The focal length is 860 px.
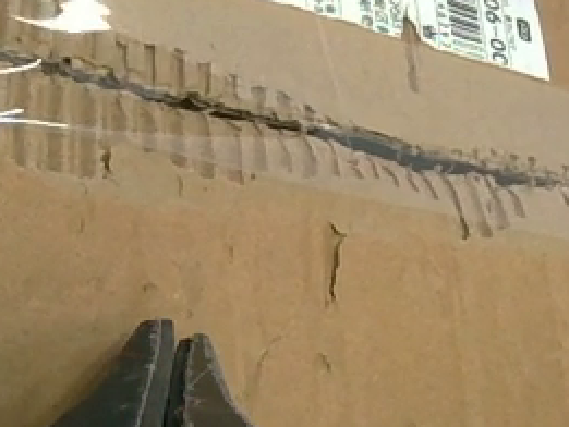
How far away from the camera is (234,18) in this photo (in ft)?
0.595

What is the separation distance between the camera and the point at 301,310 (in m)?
0.169

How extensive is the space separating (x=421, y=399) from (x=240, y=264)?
0.052 m

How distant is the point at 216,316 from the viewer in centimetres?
15.6

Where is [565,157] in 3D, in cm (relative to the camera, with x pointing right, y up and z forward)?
(7.5, 1.5, 24.0)

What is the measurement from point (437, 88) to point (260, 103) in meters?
0.056

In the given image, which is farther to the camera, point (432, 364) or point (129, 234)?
point (432, 364)

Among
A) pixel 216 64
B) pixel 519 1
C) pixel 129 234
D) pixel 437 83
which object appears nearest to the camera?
pixel 129 234

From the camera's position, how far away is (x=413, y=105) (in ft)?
0.683

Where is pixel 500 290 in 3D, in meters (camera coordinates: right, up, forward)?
(0.051, -0.018, 0.208)

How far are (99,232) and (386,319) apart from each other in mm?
67

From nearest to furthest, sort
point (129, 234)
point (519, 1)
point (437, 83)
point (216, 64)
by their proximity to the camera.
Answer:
point (129, 234)
point (216, 64)
point (437, 83)
point (519, 1)

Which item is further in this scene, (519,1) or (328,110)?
(519,1)

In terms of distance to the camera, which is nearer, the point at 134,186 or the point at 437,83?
the point at 134,186

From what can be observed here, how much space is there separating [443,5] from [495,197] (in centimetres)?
5.2

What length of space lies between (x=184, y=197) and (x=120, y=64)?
0.028 metres

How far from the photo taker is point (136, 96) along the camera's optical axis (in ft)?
0.525

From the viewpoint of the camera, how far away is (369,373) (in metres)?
0.175

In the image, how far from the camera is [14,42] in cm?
14.9

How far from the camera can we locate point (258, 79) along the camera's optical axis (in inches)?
7.09

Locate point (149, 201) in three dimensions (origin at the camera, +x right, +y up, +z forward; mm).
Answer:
(-25, 2, 154)

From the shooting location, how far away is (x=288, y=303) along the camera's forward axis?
167 millimetres
